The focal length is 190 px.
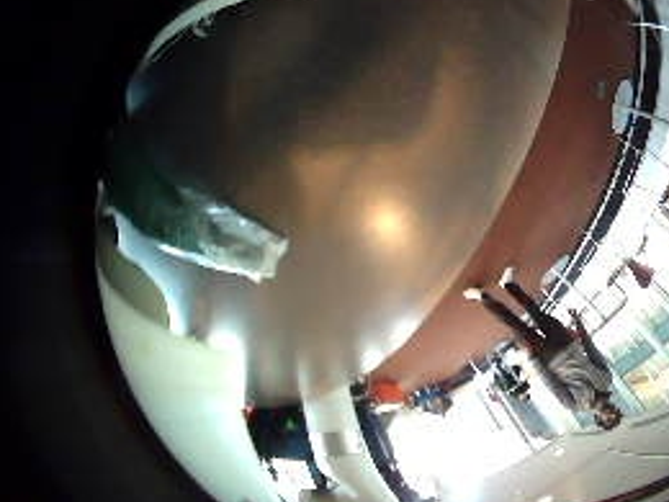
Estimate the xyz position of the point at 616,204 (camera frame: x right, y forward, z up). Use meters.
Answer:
(2.857, 0.443, 0.455)

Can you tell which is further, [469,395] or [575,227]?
[469,395]

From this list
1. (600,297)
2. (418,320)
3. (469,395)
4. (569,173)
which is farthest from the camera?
(469,395)

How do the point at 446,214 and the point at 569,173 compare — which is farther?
the point at 569,173

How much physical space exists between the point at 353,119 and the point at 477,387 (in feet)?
19.316

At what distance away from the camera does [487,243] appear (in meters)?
1.025

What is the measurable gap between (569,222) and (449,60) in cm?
236.3

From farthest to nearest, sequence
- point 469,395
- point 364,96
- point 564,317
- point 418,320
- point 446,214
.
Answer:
point 469,395, point 564,317, point 418,320, point 446,214, point 364,96

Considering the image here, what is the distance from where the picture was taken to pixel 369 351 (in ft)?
0.411

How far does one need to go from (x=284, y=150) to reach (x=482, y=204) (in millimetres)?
69

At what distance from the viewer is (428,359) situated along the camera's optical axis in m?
2.351

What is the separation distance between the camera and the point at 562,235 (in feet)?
3.293

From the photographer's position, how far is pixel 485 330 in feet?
6.953

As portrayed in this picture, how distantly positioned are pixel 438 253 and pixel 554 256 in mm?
2642

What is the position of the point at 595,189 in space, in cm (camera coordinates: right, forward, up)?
(240.8, 58.5, 59.8)

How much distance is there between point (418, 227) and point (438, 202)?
0.012m

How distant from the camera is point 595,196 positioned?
0.630 metres

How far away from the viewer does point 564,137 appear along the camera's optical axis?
0.455 m

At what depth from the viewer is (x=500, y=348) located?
320.6cm

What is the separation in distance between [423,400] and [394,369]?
2.950m

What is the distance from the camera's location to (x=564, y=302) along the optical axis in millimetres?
1466

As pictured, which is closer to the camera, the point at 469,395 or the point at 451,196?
the point at 451,196

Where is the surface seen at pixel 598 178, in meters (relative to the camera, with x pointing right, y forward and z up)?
(2.312, 0.510, 0.681)
